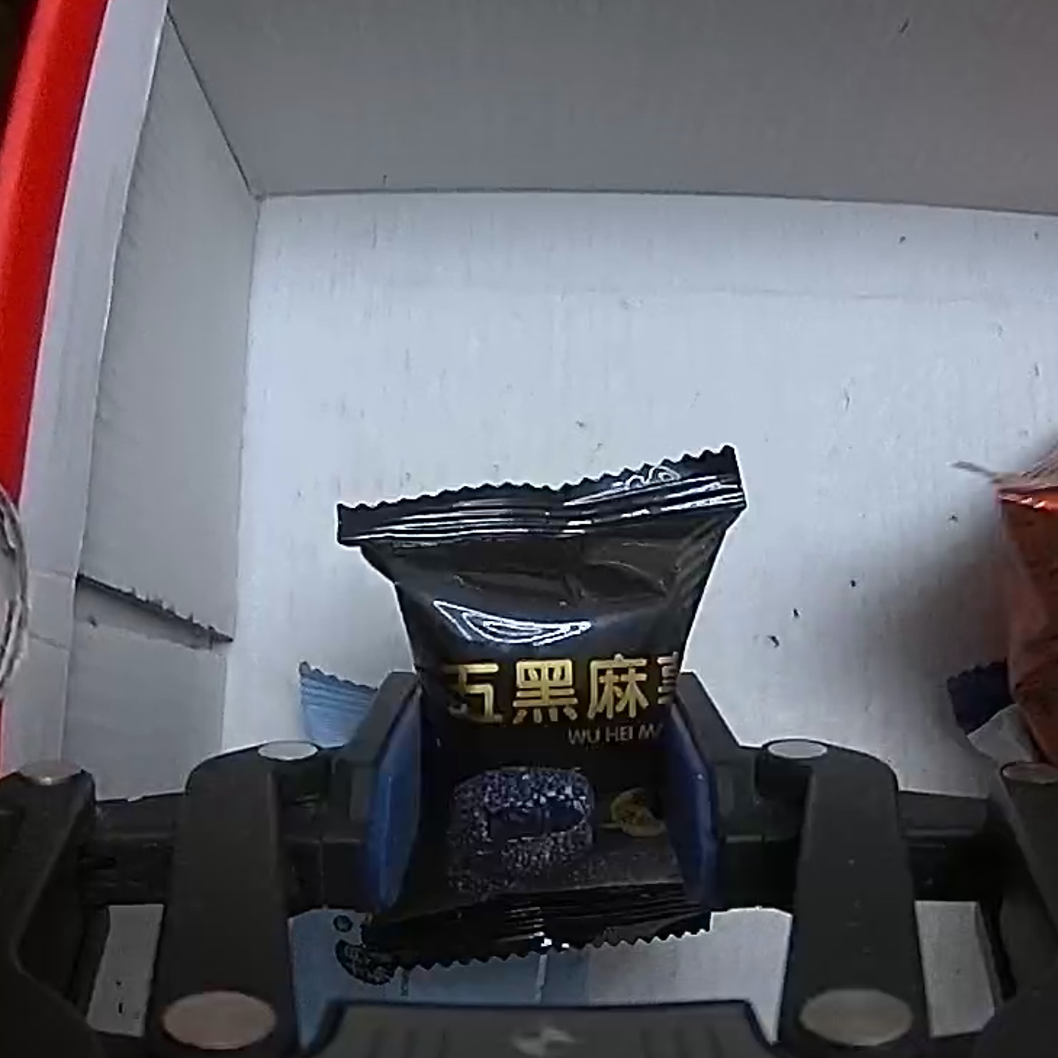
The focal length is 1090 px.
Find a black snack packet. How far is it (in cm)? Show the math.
Location: (547, 610)
Edge pixels: (539, 488), (571, 941)
Size in pixels = sqrt((571 - 539)^2 + (941 - 488)^2) = 454 px
Physical size: about 6.0 cm
Distance = focal length * physical size / size in pixels = 1090 * 6.0 / 454 = 14.4 cm
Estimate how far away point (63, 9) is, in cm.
12.6
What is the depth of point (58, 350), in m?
0.125
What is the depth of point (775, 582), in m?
0.213
